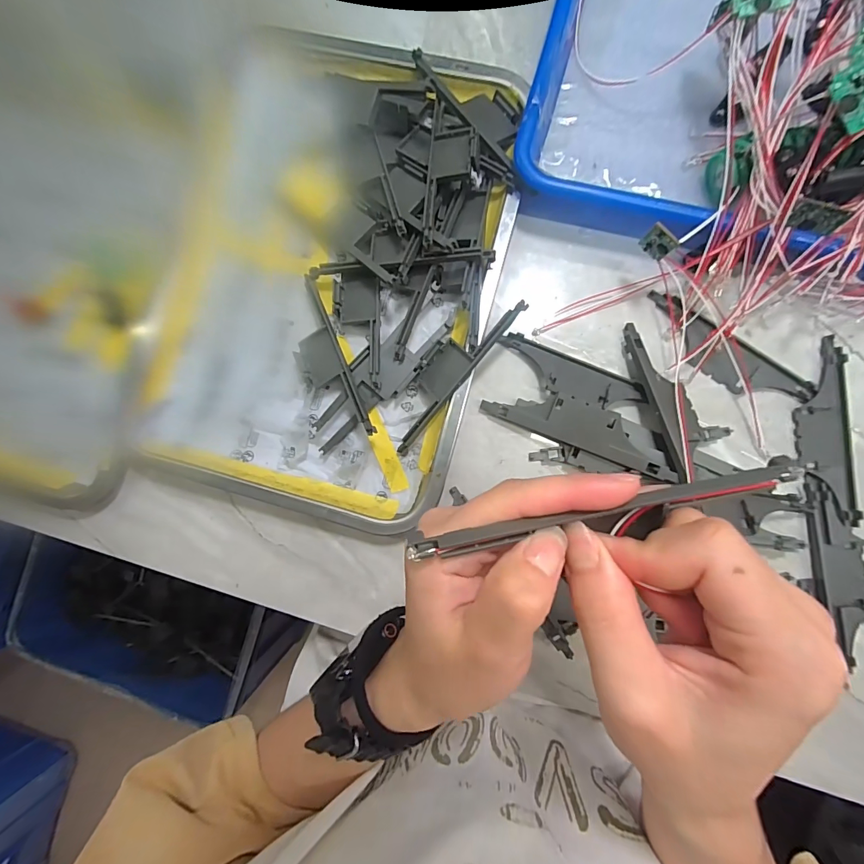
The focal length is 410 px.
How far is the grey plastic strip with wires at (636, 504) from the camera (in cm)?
14.2
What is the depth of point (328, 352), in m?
0.297
